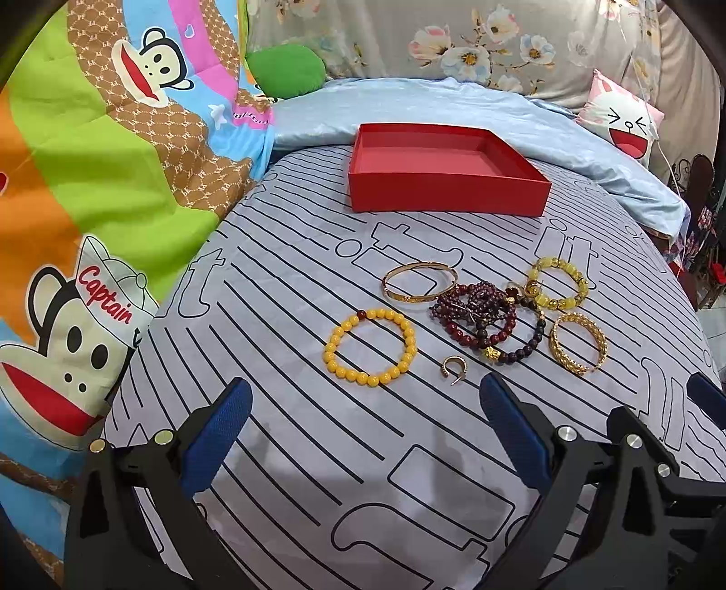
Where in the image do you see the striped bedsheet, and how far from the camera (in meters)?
[291,454], 0.146 meters

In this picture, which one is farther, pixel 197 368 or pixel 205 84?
pixel 205 84

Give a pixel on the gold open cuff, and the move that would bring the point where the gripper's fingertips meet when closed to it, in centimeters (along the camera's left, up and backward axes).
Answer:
(577,344), offset (-17.8, -0.6, -4.8)

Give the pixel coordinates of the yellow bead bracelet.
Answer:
(370,347)

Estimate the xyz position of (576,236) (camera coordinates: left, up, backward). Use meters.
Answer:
(-0.267, 0.073, -0.270)

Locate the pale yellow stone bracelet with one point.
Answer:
(557,289)

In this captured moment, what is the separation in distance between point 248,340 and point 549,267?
0.289m

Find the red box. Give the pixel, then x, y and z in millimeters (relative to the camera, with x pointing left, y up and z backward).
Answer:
(447, 193), at (-93, 111, -284)

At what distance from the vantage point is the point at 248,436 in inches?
6.00

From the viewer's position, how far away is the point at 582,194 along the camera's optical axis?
13.72 inches

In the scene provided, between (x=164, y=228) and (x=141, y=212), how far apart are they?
1.58 inches

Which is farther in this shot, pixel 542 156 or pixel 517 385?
pixel 542 156

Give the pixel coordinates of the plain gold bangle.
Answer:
[420, 284]

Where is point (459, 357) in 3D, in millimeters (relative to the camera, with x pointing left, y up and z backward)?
(-67, -44, -182)

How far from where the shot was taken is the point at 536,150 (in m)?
0.423

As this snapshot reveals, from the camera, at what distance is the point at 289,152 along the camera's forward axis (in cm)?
49.0

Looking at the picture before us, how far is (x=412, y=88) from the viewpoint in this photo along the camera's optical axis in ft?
2.727

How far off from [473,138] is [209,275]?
0.487 meters

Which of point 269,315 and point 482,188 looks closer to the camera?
point 269,315

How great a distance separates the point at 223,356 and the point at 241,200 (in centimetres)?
26.3

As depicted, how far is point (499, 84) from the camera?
2.891 feet

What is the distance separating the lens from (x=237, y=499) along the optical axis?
0.123m

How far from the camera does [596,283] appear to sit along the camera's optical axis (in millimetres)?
218
